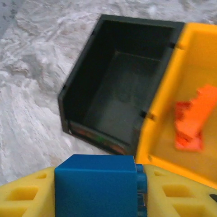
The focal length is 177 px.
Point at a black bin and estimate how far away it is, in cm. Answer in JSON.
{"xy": [124, 90], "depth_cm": 29.0}
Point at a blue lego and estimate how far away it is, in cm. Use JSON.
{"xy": [95, 185], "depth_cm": 7.5}
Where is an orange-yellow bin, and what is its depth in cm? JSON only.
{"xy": [210, 59], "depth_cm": 22.6}
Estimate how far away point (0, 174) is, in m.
0.326
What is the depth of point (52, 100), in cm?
33.9
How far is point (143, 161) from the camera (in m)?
0.204
